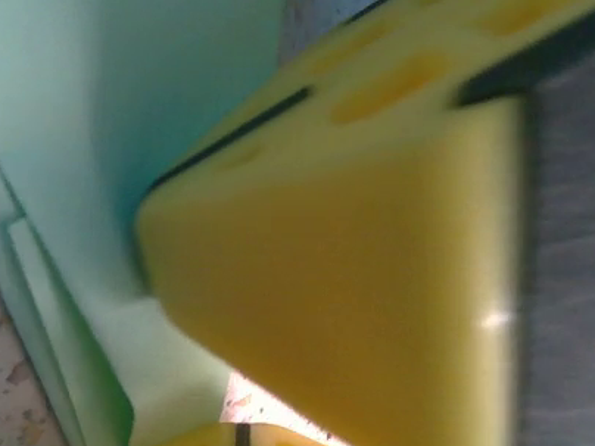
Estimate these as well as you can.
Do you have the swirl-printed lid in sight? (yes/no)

no

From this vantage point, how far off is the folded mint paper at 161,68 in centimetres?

roughly 6.6 cm

